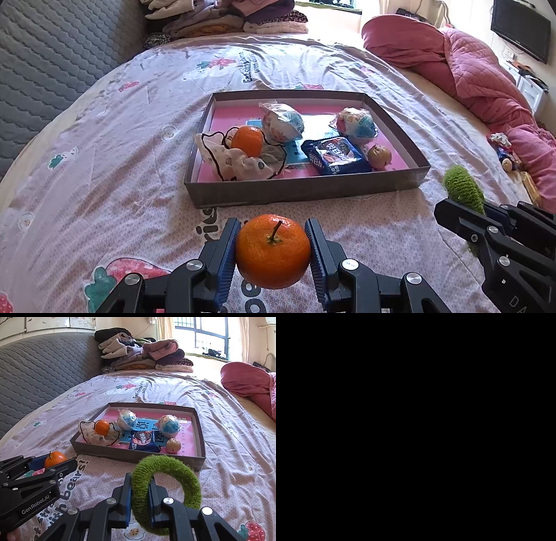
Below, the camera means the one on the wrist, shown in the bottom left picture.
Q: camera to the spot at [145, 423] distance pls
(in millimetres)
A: 365mm
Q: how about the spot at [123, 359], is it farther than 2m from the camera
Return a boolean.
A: False
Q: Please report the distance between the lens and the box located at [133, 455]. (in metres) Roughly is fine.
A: 0.24m
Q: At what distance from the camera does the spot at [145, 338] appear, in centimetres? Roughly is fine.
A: 219cm
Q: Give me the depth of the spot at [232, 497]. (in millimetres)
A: 148mm
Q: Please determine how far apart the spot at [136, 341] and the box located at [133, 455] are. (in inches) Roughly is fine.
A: 64in
